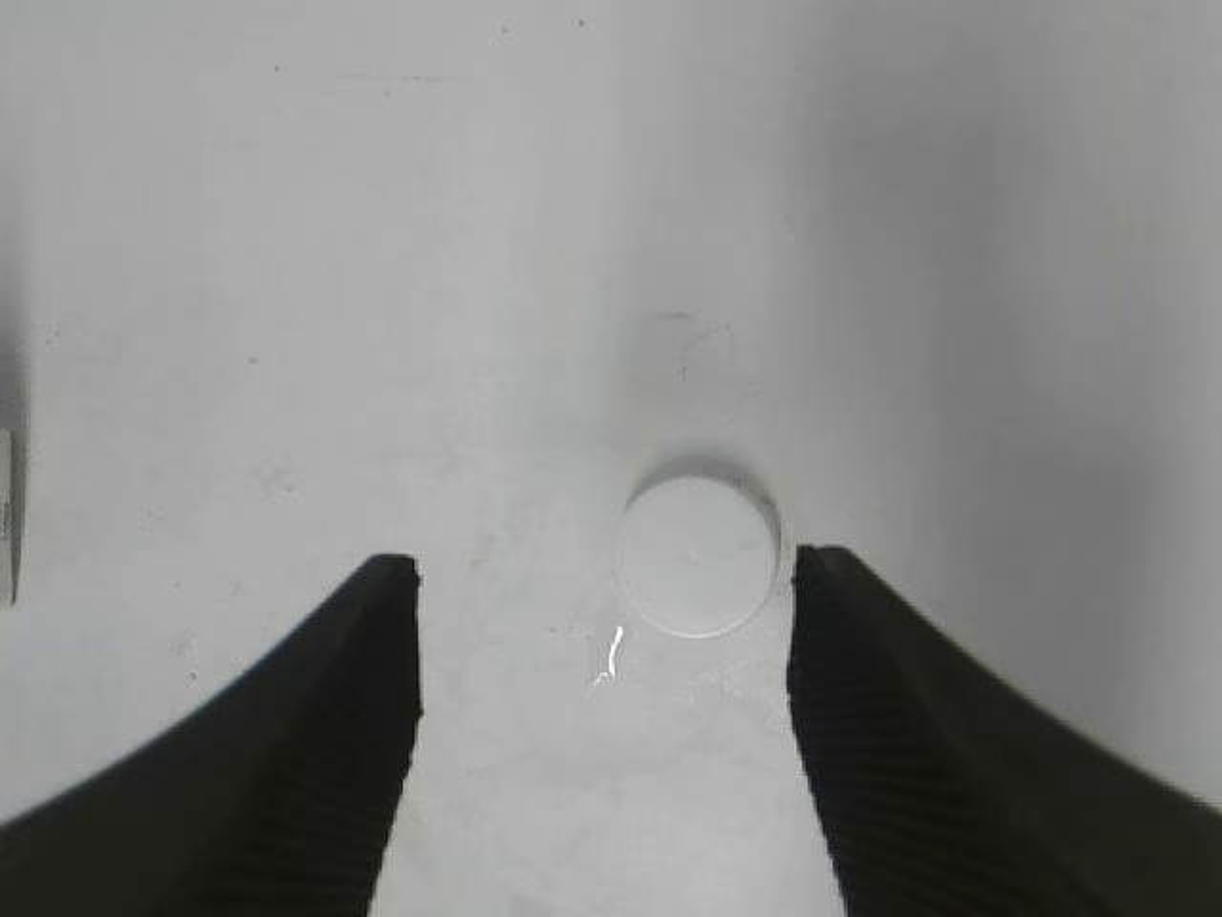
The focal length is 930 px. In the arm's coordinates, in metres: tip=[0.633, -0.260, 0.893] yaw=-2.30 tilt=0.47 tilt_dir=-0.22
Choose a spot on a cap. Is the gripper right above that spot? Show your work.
Cap: pixel (701, 554)
Spot straight below the gripper: (704, 521)
Offset right in the image ≈ -0.001 m
Offset up in the image ≈ -0.008 m
Image right, in the arm's axes = (cos(yaw), sin(yaw)) = (cos(-2.30), sin(-2.30)) = (-0.666, -0.746)
Image up, in the arm's axes = (-sin(yaw), cos(yaw)) = (0.746, -0.666)
Move = offset right × image right + offset up × image up = -0.001 × (-0.666, -0.746) + (-0.008) × (0.746, -0.666) = (-0.005, 0.006) m
Goal = tip + move = (0.633, -0.260) + (-0.005, 0.006) = (0.628, -0.254) m
Length of the move = √((-0.005)² + 0.006²) = 0.008 m
Lined up (within 0.02 m)? 0.008 < 0.02, so yes
